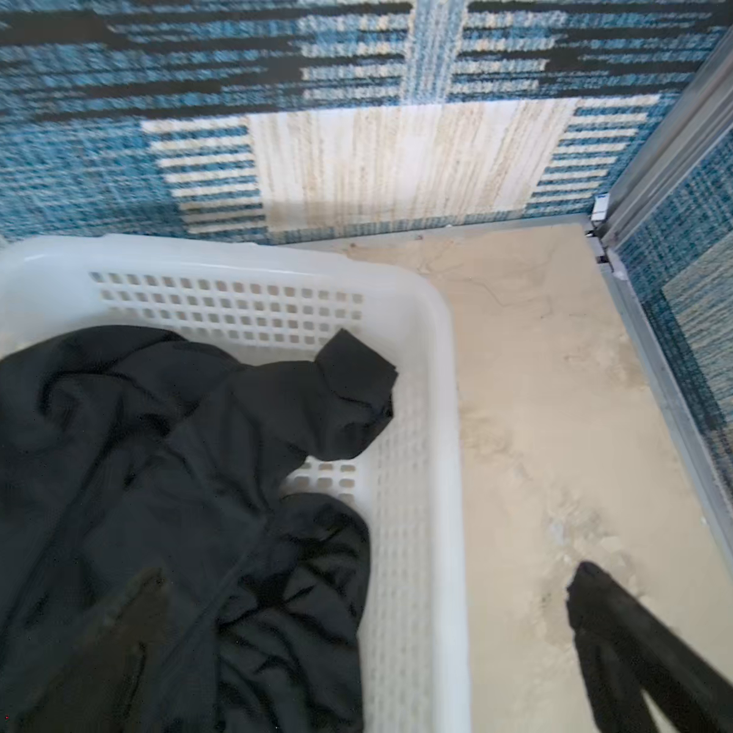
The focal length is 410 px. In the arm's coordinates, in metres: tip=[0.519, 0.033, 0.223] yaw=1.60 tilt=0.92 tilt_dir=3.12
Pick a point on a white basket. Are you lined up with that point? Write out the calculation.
White basket: pixel (264, 301)
Where the gripper would land if lowered vertically: (347, 583)
Offset right in the picture ≈ -0.057 m
Offset up in the picture ≈ 0.151 m
Picture right, in the arm's axes = (cos(yaw), sin(yaw)) = (cos(1.60), sin(1.60)) = (-0.029, 1.000)
Picture up, in the arm's axes = (-sin(yaw), cos(yaw)) = (-1.000, -0.029)
Move = offset right × picture right + offset up × picture up = -0.057 × (-0.029, 1.000) + 0.151 × (-1.000, -0.029) = (-0.149, -0.061) m
New position = tip + move = (0.519, 0.033) + (-0.149, -0.061) = (0.370, -0.028) m
Distance to move = √((-0.149)² + (-0.061)²) = 0.161 m
Lined up (within 0.02 m)? 0.161 ≥ 0.02, so no
